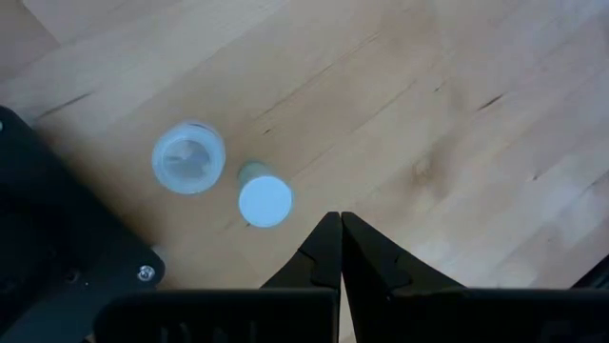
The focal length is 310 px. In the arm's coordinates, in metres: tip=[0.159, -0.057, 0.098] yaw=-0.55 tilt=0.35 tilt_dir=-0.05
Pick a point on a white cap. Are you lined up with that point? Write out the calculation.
White cap: at (265, 195)
Spot straight below the gripper: (297, 194)
Offset right in the picture ≈ -0.017 m
Offset up in the picture ≈ 0.000 m
Picture right, in the arm's axes = (cos(yaw), sin(yaw)) = (cos(-0.55), sin(-0.55)) = (0.853, -0.523)
Picture up, in the arm's axes = (-sin(yaw), cos(yaw)) = (0.523, 0.853)
Move = offset right · picture right + offset up · picture up = -0.017 · (0.853, -0.523) + 0.000 · (0.523, 0.853) = (-0.015, 0.009) m
New position = tip + move = (0.159, -0.057) + (-0.015, 0.009) = (0.144, -0.048) m
Length of the move = √((-0.015)² + 0.009²) = 0.017 m
Lined up (within 0.02 m)? 0.017 < 0.02, so yes
